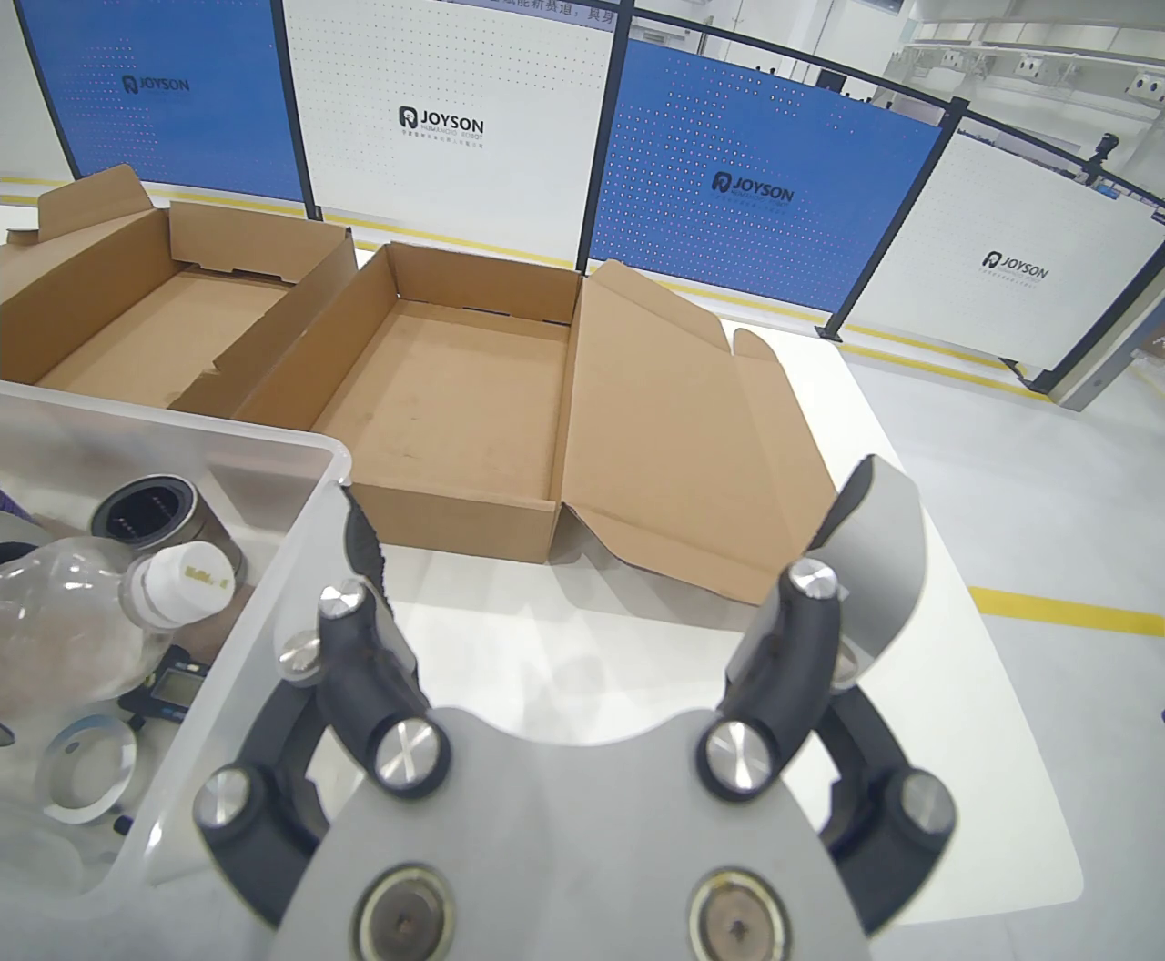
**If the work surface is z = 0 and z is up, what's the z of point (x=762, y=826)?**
roughly 8.5in

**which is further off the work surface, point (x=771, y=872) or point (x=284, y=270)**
point (x=771, y=872)

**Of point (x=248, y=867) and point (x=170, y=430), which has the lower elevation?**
point (x=170, y=430)

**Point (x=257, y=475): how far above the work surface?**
roughly 2.5in

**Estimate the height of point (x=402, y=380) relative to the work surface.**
roughly 0.0in

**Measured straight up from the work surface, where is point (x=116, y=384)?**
roughly 0.0in

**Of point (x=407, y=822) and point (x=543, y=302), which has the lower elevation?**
point (x=543, y=302)

